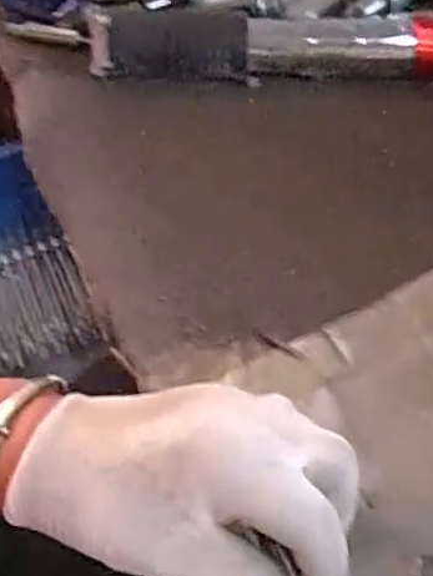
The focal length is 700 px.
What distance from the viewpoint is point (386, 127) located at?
1.822 ft

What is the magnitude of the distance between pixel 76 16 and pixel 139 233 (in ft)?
0.77

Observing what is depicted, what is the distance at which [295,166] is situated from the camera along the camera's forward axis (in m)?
0.60

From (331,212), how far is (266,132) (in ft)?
0.34

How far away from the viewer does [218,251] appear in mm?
701

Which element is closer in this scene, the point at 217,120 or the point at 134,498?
the point at 134,498

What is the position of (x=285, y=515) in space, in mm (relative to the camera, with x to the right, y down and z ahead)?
(28, 91, 271)

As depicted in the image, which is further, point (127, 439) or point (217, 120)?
point (217, 120)

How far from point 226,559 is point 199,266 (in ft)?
1.54

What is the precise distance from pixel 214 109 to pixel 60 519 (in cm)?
37.3

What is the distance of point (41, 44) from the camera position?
534 millimetres

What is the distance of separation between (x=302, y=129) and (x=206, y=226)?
0.515 ft

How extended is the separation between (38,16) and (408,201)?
0.32m

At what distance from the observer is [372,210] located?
62.8cm

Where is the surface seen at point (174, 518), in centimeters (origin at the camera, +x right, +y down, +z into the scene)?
(-1.5, 8.6, 25.8)

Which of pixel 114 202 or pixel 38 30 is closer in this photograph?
pixel 38 30

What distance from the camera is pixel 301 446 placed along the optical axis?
27.9cm

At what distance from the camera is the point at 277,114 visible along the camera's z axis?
557mm

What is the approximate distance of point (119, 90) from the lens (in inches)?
21.86

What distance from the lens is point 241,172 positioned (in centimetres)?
62.3

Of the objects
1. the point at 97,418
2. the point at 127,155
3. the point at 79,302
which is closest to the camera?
the point at 97,418

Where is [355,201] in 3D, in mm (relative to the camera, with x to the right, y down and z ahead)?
(125, -75, 624)

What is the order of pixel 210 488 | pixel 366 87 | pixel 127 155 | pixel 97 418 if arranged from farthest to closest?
1. pixel 127 155
2. pixel 366 87
3. pixel 97 418
4. pixel 210 488
